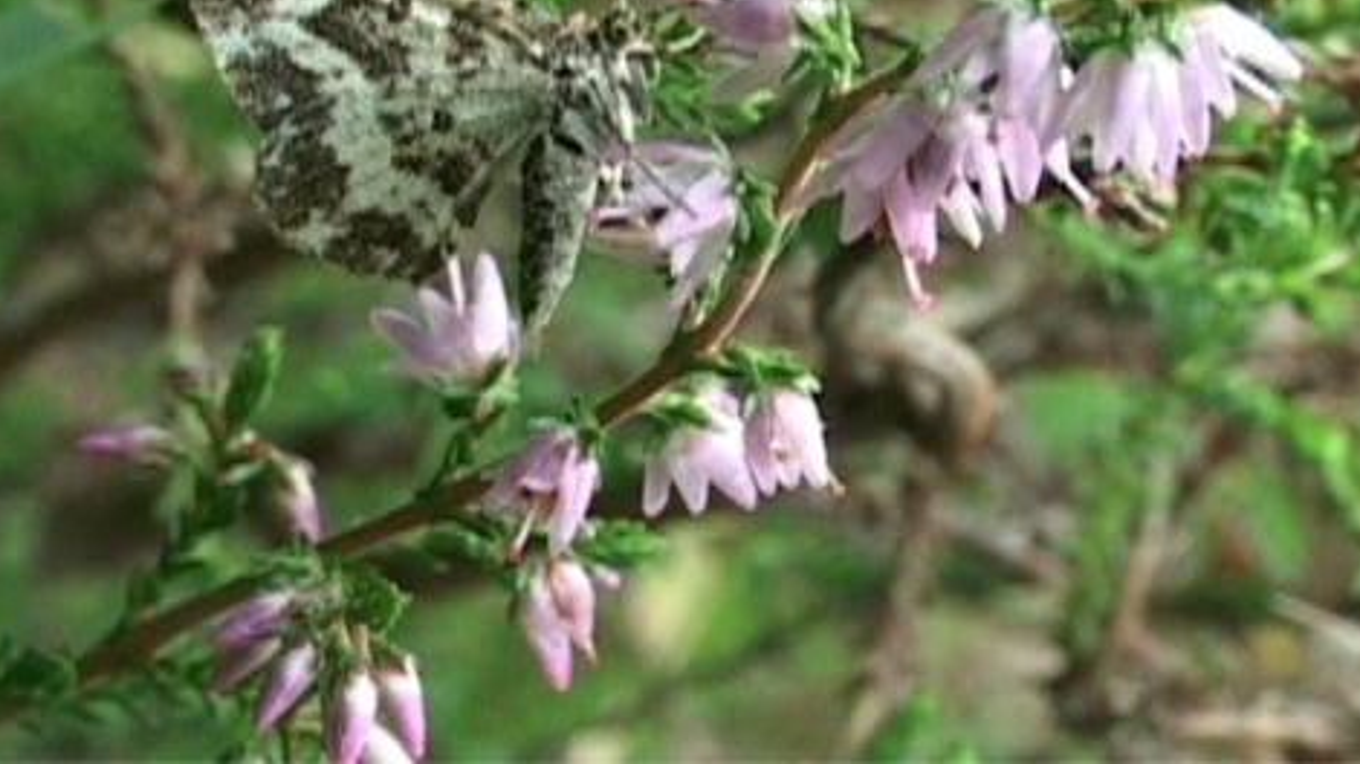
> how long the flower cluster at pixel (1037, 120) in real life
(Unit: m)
0.017m
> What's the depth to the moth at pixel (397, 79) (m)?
0.167m
